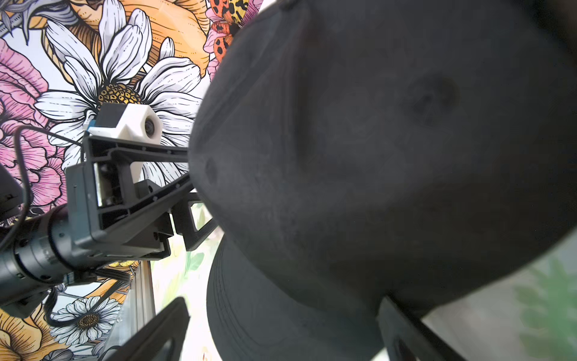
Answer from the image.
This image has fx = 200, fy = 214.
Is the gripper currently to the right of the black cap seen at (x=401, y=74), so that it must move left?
no

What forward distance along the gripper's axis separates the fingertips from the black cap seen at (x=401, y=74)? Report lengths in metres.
0.023 m

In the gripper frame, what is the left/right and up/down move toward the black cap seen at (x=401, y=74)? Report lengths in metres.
0.043 m to the right and 0.090 m up

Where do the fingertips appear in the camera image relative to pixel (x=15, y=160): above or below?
below

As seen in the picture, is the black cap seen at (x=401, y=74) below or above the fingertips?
above

